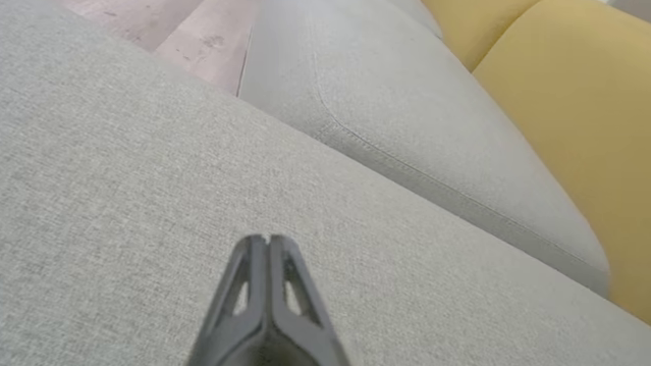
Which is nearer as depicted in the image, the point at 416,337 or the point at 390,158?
the point at 416,337

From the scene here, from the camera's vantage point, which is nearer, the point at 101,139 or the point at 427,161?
the point at 101,139

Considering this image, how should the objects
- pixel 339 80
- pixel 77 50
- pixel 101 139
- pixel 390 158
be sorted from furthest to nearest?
pixel 339 80 → pixel 390 158 → pixel 77 50 → pixel 101 139

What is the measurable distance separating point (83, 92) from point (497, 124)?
0.81 meters

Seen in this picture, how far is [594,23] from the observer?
1.28 m

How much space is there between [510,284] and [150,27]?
124.2 centimetres

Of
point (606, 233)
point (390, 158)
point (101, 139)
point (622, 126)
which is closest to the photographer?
point (101, 139)

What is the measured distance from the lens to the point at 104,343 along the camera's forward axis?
160 mm

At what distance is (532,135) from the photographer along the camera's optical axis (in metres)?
1.22

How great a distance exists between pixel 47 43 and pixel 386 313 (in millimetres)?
257

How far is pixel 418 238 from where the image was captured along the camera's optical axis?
0.36m

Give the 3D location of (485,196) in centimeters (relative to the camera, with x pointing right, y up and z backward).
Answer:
(20.5, -1.8, -67.7)

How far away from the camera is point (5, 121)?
21.3 cm

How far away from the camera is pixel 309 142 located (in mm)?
412

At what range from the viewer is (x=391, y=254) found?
313 millimetres

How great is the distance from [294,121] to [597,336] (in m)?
0.40

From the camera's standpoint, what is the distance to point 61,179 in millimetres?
204

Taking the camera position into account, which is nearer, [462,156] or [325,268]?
[325,268]

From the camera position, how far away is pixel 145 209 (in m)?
0.22

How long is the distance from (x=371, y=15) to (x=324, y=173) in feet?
2.63

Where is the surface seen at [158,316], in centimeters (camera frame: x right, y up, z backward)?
(-6.3, -5.0, -18.0)

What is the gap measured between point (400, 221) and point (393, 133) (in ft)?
0.93

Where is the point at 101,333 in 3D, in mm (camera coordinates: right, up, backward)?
(-77, -52, -161)
